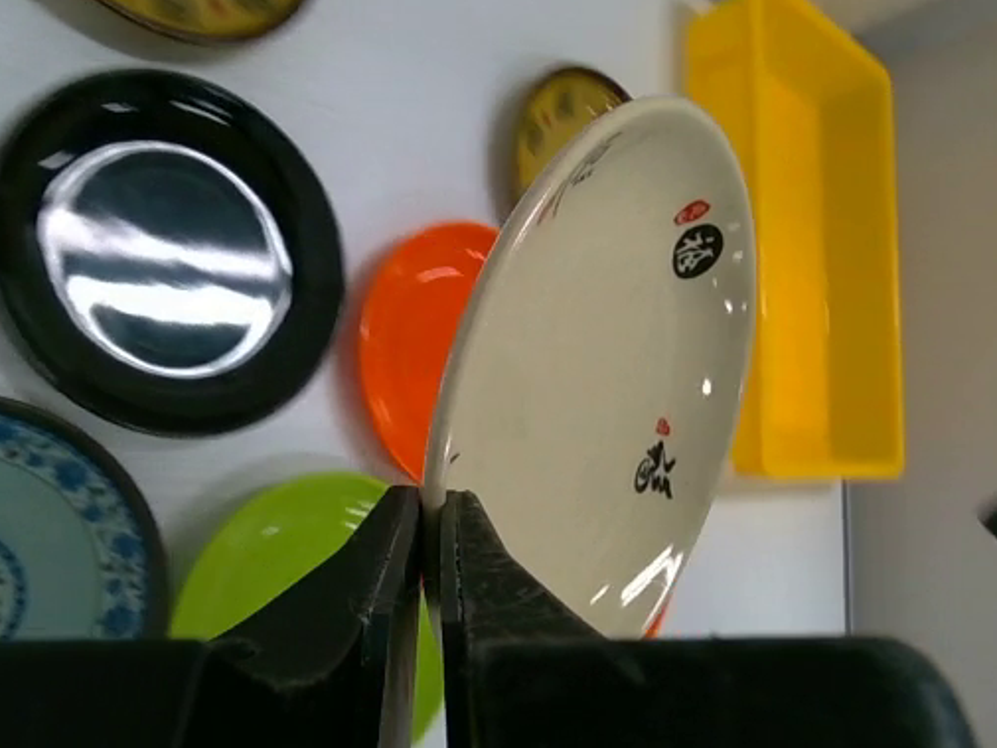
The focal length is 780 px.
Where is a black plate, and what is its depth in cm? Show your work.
Position in the image: (164, 241)
Endpoints: (165, 74), (165, 433)
Apparent size = 433 - 74 = 359 px
Real size ~ 14.6 cm
Depth = focal length * real size / apparent size = 780 * 14.6 / 359 = 31.7 cm
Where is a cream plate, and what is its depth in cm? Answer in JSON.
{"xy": [585, 419], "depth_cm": 20.4}
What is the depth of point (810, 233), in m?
0.706
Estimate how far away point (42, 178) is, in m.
0.286
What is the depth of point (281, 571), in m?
0.348
